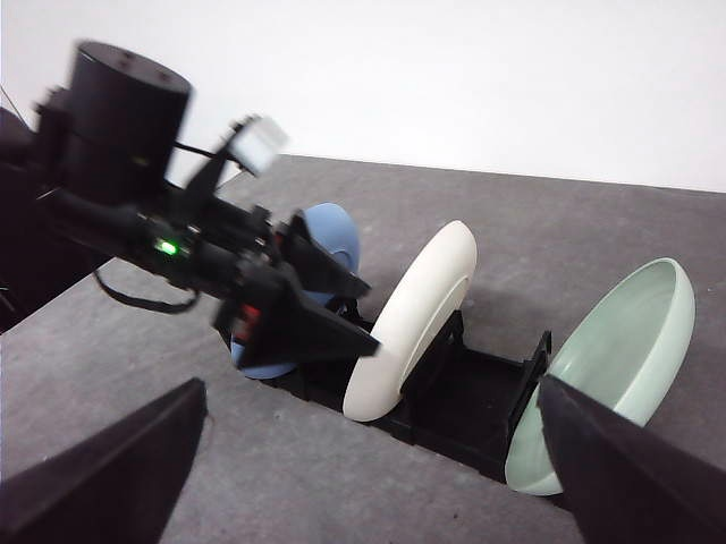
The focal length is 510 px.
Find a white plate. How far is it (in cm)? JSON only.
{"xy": [432, 289], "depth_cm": 36.1}
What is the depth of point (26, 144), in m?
0.303
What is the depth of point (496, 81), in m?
0.740
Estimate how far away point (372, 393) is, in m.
0.382
